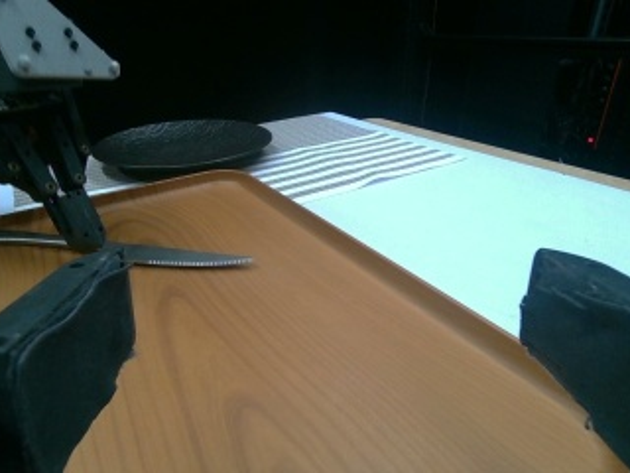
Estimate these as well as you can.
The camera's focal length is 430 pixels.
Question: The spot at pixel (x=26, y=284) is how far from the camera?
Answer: 26.2 cm

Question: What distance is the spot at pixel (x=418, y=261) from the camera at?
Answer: 29.6 cm

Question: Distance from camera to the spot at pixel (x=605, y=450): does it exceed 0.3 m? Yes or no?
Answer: no

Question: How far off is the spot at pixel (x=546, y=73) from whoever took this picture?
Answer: 113.9 cm

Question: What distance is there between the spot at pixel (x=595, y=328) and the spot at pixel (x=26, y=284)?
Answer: 29.9 cm

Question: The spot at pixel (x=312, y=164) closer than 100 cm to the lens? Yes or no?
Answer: yes

